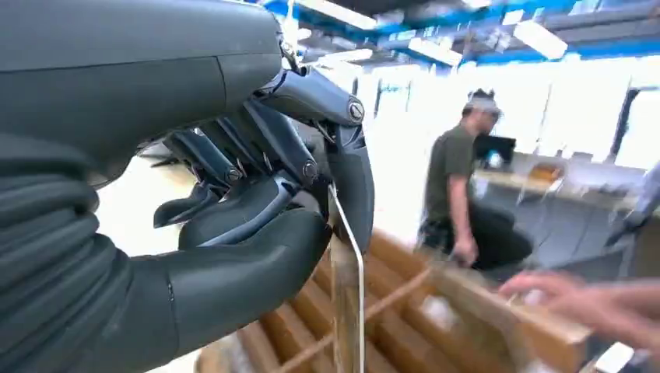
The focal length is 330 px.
Prompt: Depth of the point at x=546, y=266 from the viewer?
A. 113 cm B. 235 cm C. 492 cm D. 54 cm
Response: B

Prompt: Find the distance between the point at x=179, y=174 and the camera.
A. 55 cm B. 117 cm
Response: B

Prompt: What's the distance between the point at x=179, y=174 and the point at x=546, y=266?
A. 244 cm B. 520 cm
Response: A

